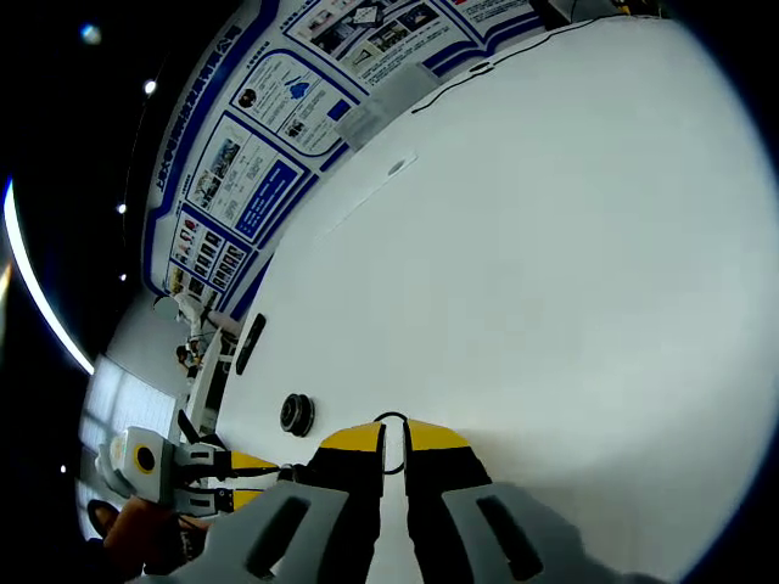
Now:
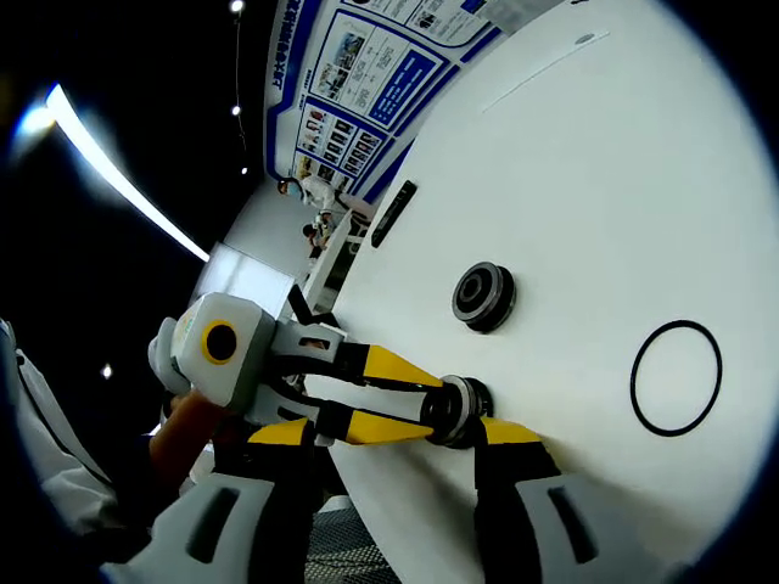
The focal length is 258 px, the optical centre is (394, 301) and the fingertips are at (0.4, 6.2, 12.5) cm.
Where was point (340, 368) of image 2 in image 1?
[218, 466]
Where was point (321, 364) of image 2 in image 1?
[207, 467]
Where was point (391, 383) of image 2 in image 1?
[249, 471]
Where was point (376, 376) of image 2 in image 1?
[239, 467]
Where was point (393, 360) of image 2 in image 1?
[247, 458]
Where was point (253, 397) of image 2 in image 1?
[172, 495]
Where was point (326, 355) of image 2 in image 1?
[208, 461]
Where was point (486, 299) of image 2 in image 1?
[294, 417]
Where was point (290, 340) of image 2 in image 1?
[184, 455]
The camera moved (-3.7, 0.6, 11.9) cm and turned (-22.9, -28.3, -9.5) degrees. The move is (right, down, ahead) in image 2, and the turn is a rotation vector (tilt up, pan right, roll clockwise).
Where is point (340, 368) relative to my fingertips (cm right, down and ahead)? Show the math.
Match in image 1: (218, 466)
Lens distortion: too large to triangulate
Depth ≈ 15.2 cm
Right of the camera ≈ -3.3 cm
Down from the camera ≈ 4.1 cm
Offset = (right, down, depth) - fingertips = (-3.3, 4.1, 15.2) - (0.4, 6.2, 12.5) = (-3.7, -2.1, 2.7) cm
Between the fingers? no
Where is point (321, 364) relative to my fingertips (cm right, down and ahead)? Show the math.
Match in image 1: (207, 467)
Lens distortion: too large to triangulate
Depth ≈ 15.9 cm
Right of the camera ≈ -4.7 cm
Down from the camera ≈ 4.1 cm
Offset = (right, down, depth) - fingertips = (-4.7, 4.1, 15.9) - (0.4, 6.2, 12.5) = (-5.1, -2.1, 3.4) cm
Between the fingers? no
